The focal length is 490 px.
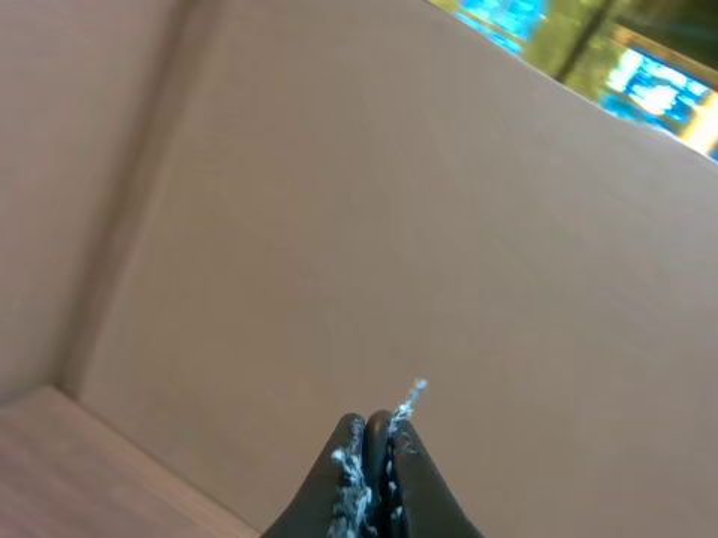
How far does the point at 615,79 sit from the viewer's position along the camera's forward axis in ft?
7.638

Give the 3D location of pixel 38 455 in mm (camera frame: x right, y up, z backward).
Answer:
(-455, -265, -709)

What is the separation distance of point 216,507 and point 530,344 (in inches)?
21.56

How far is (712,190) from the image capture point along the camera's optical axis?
445 mm

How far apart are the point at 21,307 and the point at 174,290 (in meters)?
0.191

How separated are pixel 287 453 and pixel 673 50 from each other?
101.37 inches

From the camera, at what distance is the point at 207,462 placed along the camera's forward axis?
74.9 cm

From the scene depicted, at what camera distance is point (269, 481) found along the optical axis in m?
0.715

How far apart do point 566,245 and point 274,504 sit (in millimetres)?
553

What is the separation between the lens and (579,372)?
52.1 centimetres

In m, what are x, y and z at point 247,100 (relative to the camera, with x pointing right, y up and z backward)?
(-0.133, 0.202, -0.589)

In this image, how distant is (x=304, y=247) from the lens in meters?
0.605

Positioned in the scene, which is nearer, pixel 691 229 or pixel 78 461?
pixel 691 229

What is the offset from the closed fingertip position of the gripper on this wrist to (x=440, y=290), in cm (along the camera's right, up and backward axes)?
(9.0, 0.9, -46.1)

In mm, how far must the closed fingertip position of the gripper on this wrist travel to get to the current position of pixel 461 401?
511

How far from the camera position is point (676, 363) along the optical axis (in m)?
0.484

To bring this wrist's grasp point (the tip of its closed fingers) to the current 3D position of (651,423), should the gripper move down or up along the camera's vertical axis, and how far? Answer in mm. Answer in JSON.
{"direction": "down", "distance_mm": 133}

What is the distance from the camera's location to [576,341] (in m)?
0.515

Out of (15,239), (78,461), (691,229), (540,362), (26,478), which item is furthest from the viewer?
(78,461)

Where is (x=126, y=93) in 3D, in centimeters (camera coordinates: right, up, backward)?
(-28.1, 21.3, -60.2)

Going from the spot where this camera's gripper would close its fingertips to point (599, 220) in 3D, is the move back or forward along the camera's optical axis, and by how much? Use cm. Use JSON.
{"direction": "forward", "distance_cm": 38.9}

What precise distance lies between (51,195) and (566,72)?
8.095 feet

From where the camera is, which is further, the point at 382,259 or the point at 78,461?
the point at 78,461

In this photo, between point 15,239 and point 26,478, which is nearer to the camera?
point 15,239

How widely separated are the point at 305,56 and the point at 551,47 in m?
2.271

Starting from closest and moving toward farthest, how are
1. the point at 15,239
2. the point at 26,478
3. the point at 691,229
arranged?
1. the point at 691,229
2. the point at 15,239
3. the point at 26,478

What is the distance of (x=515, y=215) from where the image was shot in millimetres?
510
